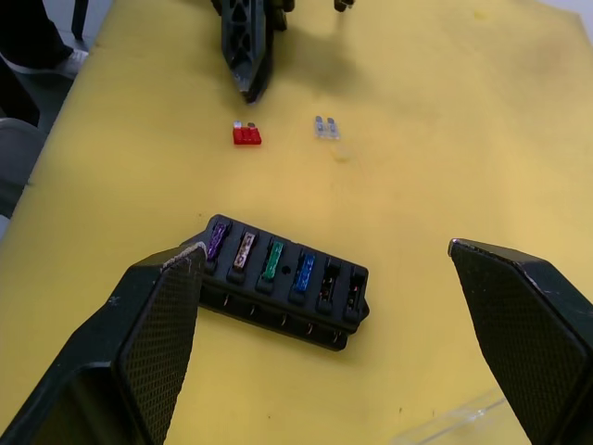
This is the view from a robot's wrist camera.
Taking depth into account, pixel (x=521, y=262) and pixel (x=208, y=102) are 0.218 m apart.
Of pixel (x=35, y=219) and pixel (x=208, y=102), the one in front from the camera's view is pixel (x=35, y=219).
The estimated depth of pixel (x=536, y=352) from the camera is 0.068 m.
